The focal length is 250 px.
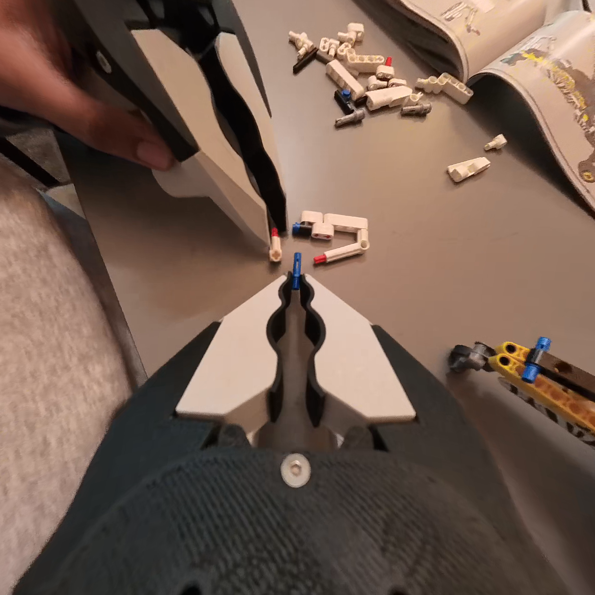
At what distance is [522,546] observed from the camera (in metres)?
0.04

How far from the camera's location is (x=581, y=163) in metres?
0.20

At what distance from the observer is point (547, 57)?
20.0cm

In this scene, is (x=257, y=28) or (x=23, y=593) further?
(x=257, y=28)

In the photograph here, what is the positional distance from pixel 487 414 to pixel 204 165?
21.5 centimetres

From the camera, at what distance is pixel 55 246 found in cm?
14.8

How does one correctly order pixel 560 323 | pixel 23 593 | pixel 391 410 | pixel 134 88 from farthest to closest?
pixel 560 323, pixel 134 88, pixel 391 410, pixel 23 593

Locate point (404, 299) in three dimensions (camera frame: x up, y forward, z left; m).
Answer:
(-0.001, 0.171, -0.073)

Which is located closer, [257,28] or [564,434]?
[564,434]

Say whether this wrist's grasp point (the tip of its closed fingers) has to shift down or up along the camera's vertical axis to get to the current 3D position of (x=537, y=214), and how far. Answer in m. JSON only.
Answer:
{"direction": "up", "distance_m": 0.051}

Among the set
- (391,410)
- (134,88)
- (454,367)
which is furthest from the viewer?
(454,367)

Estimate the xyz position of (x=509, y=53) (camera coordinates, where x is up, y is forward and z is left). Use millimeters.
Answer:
(201, 206, -174)

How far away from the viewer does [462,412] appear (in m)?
0.07

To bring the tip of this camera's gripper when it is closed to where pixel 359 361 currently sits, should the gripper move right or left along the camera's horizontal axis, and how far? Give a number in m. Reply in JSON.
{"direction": "right", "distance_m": 0.020}

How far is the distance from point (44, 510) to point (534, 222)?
339 millimetres

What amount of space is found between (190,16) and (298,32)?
15.3cm

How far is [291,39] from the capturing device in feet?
0.69

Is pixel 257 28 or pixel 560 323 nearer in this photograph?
pixel 560 323

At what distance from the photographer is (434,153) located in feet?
0.66

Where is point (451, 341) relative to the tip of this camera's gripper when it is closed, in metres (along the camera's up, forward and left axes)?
(-0.044, 0.014, -0.103)

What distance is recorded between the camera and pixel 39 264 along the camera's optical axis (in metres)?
0.14

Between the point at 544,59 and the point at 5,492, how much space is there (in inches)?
16.69

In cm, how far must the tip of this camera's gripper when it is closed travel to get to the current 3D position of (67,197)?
18.7

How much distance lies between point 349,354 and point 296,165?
0.16 metres

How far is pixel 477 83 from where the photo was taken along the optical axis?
0.22 meters

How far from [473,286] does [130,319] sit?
22.8 centimetres

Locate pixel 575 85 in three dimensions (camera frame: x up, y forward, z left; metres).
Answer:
(0.173, 0.203, -0.227)
